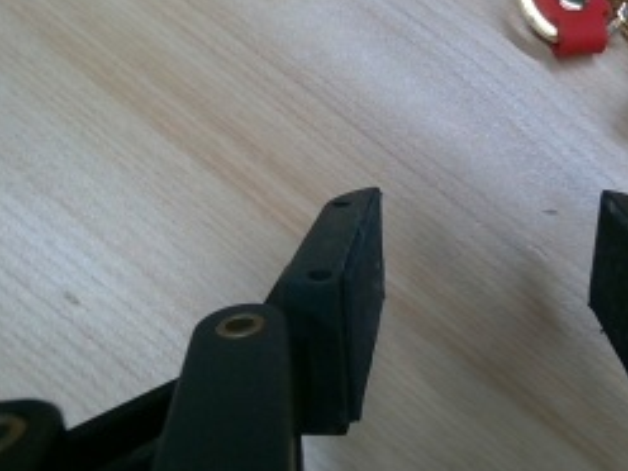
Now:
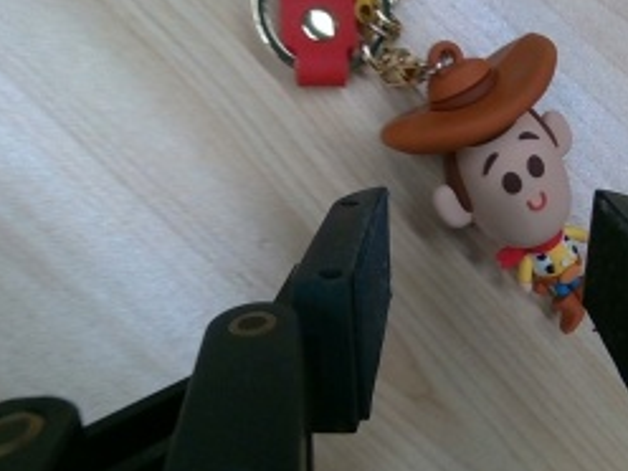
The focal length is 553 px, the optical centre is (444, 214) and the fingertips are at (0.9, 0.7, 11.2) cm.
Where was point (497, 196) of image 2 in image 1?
out of view
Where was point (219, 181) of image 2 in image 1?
[500, 157]
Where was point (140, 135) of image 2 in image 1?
[422, 124]
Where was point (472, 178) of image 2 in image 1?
out of view
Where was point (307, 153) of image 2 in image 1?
[573, 120]
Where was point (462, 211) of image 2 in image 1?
out of view
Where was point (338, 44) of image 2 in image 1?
[593, 10]
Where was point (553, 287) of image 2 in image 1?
out of view
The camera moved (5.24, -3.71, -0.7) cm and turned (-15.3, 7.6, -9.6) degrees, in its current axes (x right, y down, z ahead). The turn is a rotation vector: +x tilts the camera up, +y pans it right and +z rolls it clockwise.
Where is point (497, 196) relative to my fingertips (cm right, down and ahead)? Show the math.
Match in image 1: out of view, so can't triangulate
Depth ≈ 12.0 cm
Right of the camera = (x - centre x) × depth / focal length = (497 - 444) × 12.0 / 553 = 1.2 cm
Down from the camera = (y - centre y) × depth / focal length = (196 - 214) × 12.0 / 553 = -0.4 cm
From the fingertips = (right, down, depth) - fingertips = (1.2, -0.4, 12.0) - (0.9, 0.7, 11.2) = (0.3, -1.1, 0.8) cm
Between the fingers? maybe
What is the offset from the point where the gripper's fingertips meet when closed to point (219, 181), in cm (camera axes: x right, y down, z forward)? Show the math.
Match in image 1: (500, 157)
Lens distortion: small
Corrected for the turn = (500, 157) rotated by (15.3, -7.6, 9.6) degrees = (450, 6)
Parallax in x = 450 - 219 = 231 px
Pixels from centre = 450 - 444 = 6 px
Depth = (focal length × move right - pixels from centre × move ahead) / parallax = (553 × 5.24 - 6 × (-0.7)) / 231 = (2897.72 - (-4.2)) / 231 = 2901.92 / 231 = 12.6 cm
Right of the camera = (x - centre x) × depth / focal length = (219 - 444) × 12.6 / 553 = -5.1 cm
Down from the camera = (y - centre y) × depth / focal length = (181 - 214) × 12.6 / 553 = -0.8 cm
From the fingertips = (right, down, depth) - fingertips = (-5.1, -0.8, 12.6) - (0.9, 0.7, 11.2) = (-6.0, -1.5, 1.4) cm
Between the fingers? no
